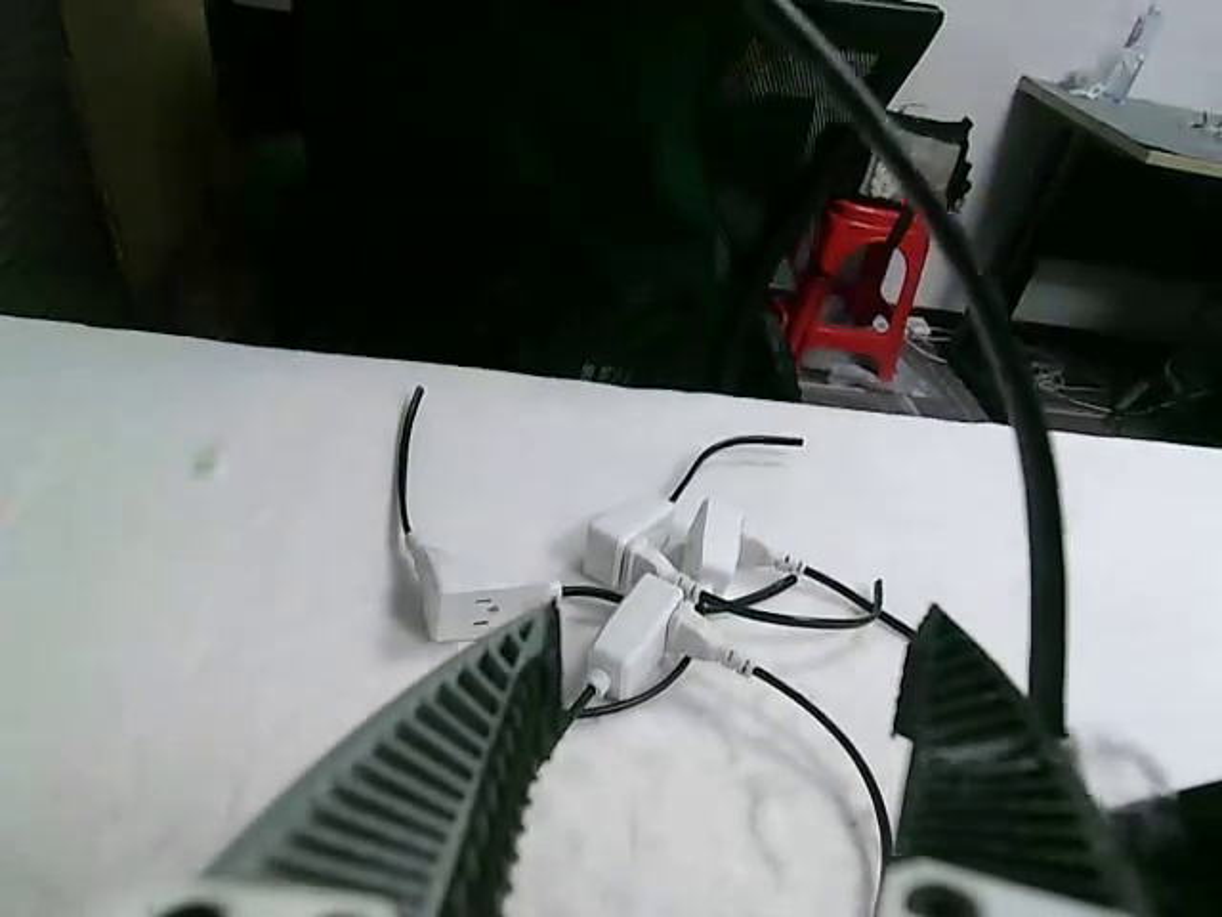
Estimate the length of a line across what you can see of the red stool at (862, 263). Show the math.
Real size ≈ 27.6 cm
Endpoints: (839, 349), (878, 205)
Apparent size = √((878 − 839)² + (349 − 205)²) = 149 px
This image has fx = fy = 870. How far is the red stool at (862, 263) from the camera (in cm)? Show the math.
Distance = focal length × real size / apparent size = 870 × 27.6 / 149 = 161.2 cm
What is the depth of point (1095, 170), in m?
1.66
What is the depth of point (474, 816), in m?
0.09
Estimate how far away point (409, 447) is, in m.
0.41
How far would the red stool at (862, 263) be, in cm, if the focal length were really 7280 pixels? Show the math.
Distance = focal length × real size / apparent size = 7280 × 27.6 / 149 = 1348.5 cm
